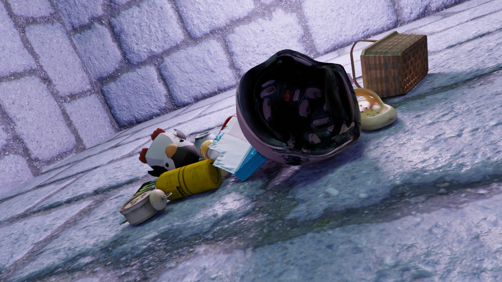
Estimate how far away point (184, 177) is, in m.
0.800
